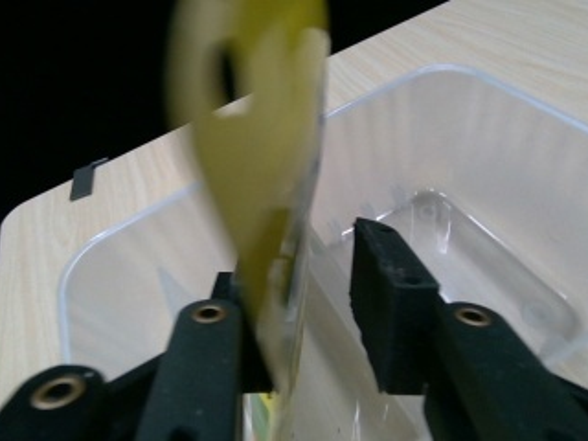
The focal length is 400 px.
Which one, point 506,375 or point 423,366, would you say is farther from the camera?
point 423,366

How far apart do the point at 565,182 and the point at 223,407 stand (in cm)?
20.0

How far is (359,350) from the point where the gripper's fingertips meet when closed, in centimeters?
13.6

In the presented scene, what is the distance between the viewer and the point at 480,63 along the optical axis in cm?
36.5

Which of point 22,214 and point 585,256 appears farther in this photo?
point 22,214

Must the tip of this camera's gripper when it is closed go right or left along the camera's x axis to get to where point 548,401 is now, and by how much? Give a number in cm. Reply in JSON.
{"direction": "right", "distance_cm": 2.8}

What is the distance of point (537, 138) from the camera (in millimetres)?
194

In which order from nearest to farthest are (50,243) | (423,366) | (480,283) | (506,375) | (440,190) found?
(506,375)
(423,366)
(480,283)
(440,190)
(50,243)

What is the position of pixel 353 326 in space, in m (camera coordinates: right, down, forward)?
(0.035, 0.062, 0.236)

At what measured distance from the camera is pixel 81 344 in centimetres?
16.9

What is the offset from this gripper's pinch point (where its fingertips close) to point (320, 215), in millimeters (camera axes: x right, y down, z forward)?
(13, -10, 142)

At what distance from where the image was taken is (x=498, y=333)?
0.066 meters

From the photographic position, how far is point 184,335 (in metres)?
0.067

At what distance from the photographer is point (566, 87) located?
1.056 feet

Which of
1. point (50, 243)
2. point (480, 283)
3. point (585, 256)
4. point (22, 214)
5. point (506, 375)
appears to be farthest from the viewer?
point (22, 214)

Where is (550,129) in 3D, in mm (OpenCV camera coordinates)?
(116, -41, 186)

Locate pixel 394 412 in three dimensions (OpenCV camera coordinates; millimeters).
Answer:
(50, 97, 202)

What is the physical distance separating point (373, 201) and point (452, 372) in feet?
0.693

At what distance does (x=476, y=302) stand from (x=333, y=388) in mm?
94

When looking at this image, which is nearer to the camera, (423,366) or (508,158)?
(423,366)

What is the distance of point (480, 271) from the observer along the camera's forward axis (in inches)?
9.44

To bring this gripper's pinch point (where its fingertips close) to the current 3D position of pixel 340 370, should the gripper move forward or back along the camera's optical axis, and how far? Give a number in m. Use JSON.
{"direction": "forward", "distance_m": 0.110}

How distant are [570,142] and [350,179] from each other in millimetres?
111

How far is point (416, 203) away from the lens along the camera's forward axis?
0.277 metres

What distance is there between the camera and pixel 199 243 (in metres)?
0.224

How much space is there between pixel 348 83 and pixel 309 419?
0.302 meters

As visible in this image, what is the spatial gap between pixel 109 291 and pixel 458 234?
8.23 inches
